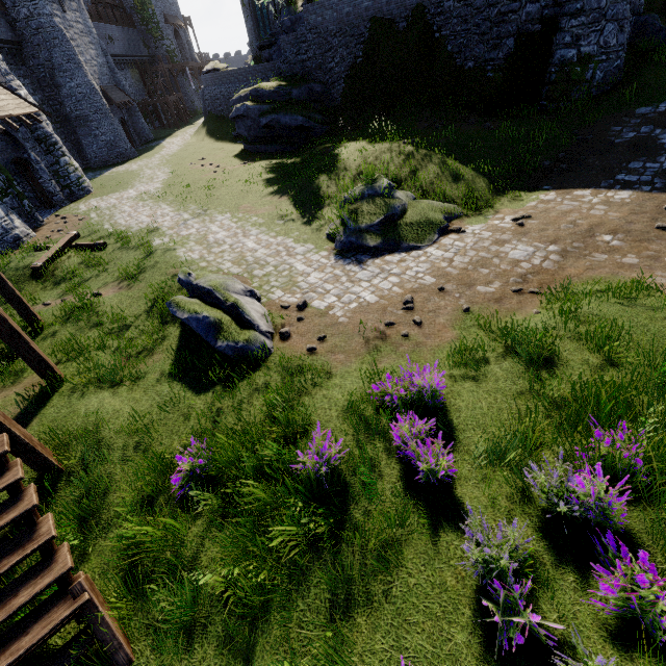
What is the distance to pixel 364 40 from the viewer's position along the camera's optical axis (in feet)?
63.4

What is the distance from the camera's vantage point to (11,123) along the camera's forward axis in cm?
1570

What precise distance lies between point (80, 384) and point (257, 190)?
513 inches

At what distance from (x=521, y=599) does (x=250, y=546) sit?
2842 millimetres

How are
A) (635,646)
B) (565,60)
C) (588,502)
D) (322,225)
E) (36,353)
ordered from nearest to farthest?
(635,646)
(588,502)
(36,353)
(322,225)
(565,60)

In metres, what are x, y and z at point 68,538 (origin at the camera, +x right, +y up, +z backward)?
(-3.56, -2.76, -4.48)

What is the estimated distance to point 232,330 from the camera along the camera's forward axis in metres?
6.80

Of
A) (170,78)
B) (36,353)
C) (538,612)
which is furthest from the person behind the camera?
(170,78)

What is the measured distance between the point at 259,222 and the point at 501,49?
43.6ft

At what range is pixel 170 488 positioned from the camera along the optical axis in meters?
4.90

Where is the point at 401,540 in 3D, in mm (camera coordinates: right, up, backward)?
(771, -2348, -3766)

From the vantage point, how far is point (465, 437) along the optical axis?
455 cm

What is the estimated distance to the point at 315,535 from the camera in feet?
13.1

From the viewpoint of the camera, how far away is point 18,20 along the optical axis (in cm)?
2372

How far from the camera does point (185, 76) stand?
49375 mm

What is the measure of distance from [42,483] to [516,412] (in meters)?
7.07

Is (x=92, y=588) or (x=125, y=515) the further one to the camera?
(x=125, y=515)

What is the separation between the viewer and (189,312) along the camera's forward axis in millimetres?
6727

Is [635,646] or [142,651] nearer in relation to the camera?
[635,646]

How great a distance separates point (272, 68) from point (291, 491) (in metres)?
31.7

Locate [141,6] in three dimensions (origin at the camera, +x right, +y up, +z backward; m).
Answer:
(-24.79, 42.13, -43.00)

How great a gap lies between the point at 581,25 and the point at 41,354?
19.9m

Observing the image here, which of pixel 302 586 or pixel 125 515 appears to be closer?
pixel 302 586
